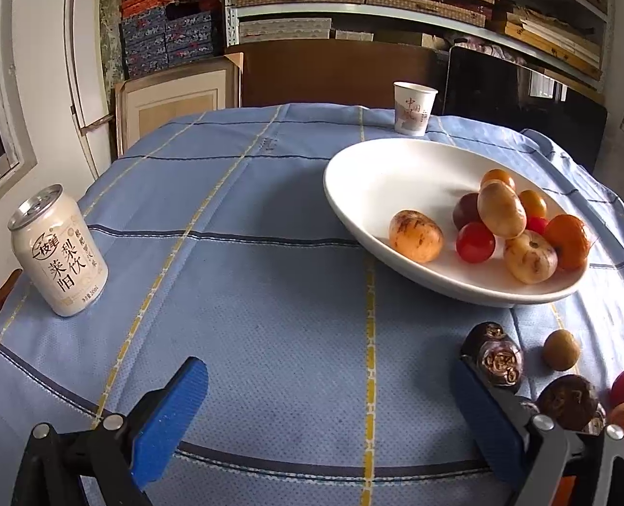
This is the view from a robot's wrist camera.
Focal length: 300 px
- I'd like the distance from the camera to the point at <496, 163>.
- approx. 30.5 centimetres
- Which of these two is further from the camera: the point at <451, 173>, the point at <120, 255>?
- the point at <451, 173>
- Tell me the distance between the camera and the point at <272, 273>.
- approx. 21.3 centimetres
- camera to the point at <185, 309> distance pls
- approx. 18.8 centimetres
